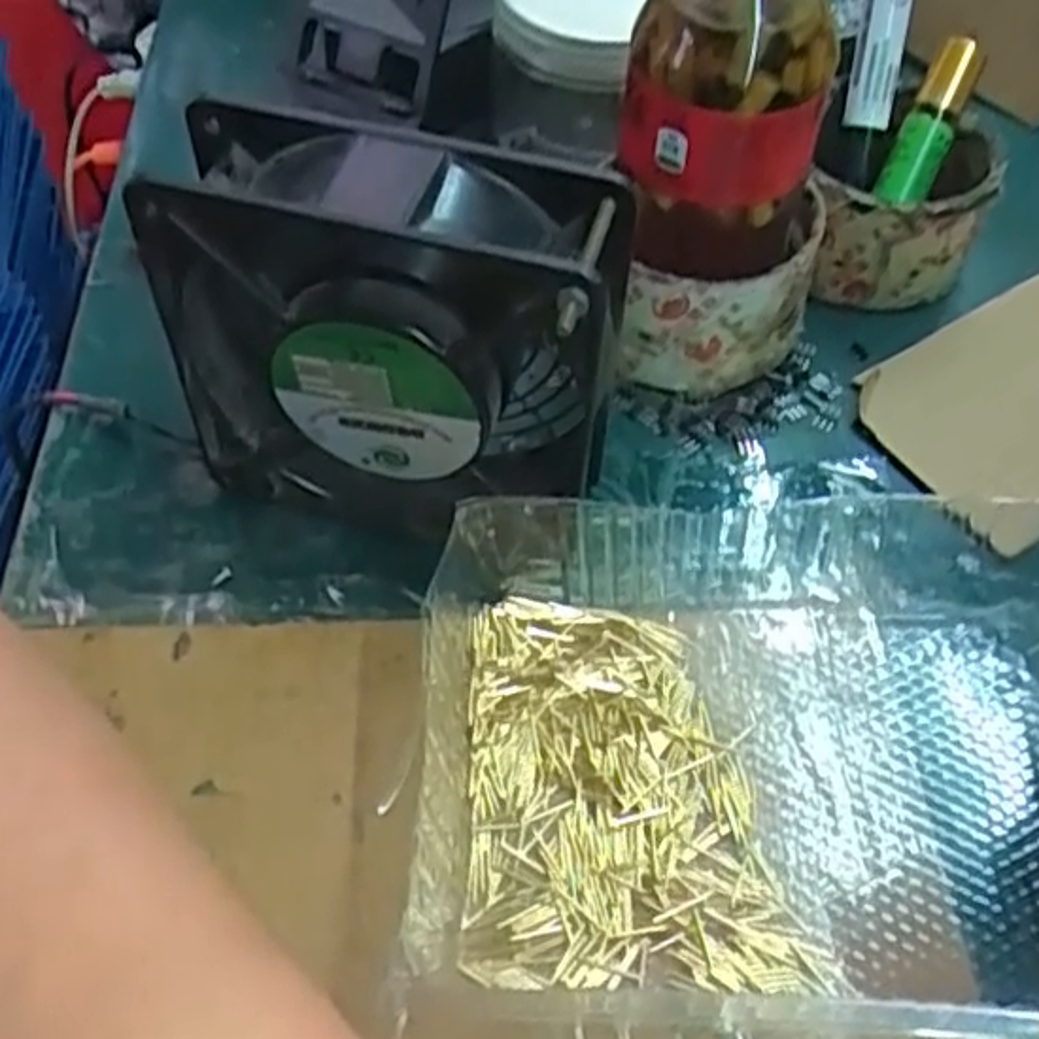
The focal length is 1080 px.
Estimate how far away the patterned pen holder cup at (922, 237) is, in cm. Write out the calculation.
Opposite edges: (908, 89), (908, 309)
Physical size ≈ 8.2 cm
Size in pixels = 309 − 89 = 220 px
Depth = focal length × physical size ÷ size in pixels = 1080 × 8.2 ÷ 220 = 40.3 cm
